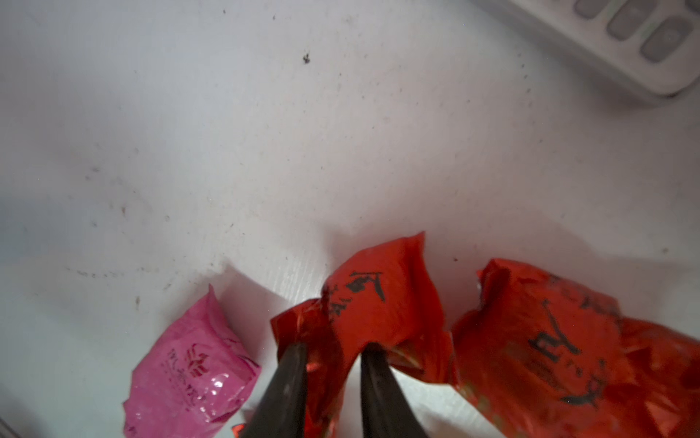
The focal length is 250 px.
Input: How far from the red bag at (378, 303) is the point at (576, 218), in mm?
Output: About 84 millimetres.
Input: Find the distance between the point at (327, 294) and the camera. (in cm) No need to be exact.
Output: I'd estimate 9 centimetres.
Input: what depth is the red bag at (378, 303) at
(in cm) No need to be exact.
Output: The red bag at (378, 303) sits about 9 centimetres away.
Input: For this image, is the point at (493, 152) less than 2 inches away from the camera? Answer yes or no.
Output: no
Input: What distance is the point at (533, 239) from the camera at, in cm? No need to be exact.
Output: 10 centimetres.
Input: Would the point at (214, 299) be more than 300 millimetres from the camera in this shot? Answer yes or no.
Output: no
